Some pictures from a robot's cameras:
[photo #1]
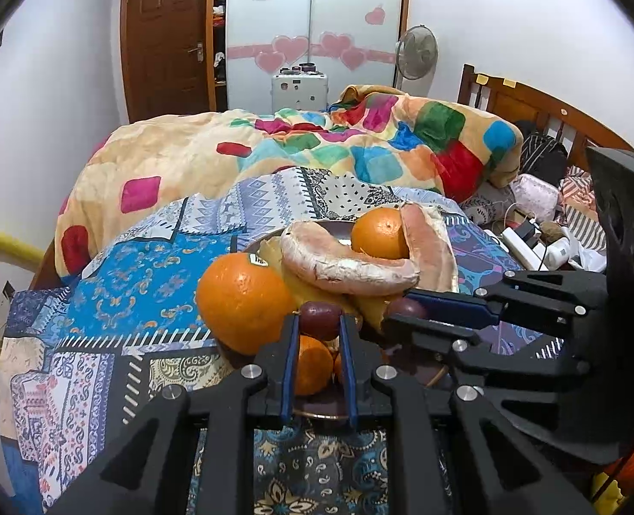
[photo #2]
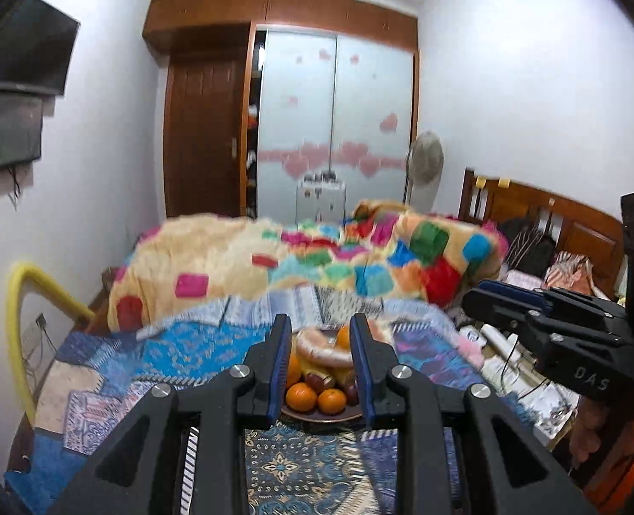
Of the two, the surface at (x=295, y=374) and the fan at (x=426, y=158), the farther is the fan at (x=426, y=158).
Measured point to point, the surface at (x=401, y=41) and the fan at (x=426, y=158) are 131 centimeters apart.
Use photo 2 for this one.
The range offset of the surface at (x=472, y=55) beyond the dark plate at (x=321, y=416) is 95 centimeters.
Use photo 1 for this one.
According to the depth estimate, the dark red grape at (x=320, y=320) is 12 centimeters from the camera.
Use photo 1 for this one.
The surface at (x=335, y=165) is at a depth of 52 centimeters.
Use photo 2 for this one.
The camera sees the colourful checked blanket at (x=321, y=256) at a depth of 87 centimeters.
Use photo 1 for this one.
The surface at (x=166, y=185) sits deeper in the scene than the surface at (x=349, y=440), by 30 centimeters.
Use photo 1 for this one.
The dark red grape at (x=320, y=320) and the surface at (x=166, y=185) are 46 centimeters apart.
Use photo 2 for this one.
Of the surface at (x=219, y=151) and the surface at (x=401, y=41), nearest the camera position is the surface at (x=401, y=41).
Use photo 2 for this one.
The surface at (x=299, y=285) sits 63 centimeters from the camera.
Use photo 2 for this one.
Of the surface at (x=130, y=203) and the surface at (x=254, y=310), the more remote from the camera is the surface at (x=130, y=203).
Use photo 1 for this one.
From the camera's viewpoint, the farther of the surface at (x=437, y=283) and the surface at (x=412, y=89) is the surface at (x=412, y=89).
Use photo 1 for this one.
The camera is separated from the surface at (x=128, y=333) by 18 centimeters.
